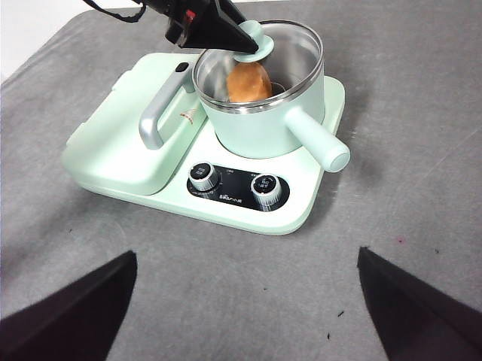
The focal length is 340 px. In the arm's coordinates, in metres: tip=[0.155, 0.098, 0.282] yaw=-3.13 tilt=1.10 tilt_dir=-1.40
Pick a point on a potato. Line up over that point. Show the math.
Potato: pixel (248, 82)
Where the gripper would land: below the image
Error right in the image: about -0.032 m
Error up in the image: about 0.288 m
Image right, in the arm's axes = (cos(yaw), sin(yaw)) = (cos(-3.13), sin(-3.13)) = (-1.000, -0.012)
Image up, in the arm's axes = (-sin(yaw), cos(yaw)) = (0.012, -1.000)
Move = error right * image right + error up * image up = -0.032 * (-1.000, -0.012) + 0.288 * (0.012, -1.000) = (0.035, -0.288) m
Goal = tip + move = (0.155, 0.098) + (0.035, -0.288) = (0.190, -0.190) m
Distance to move = sqrt(0.035^2 + (-0.288)^2) = 0.290 m
Lined up before the move (within 0.02 m)? 0.290 >= 0.02, so no
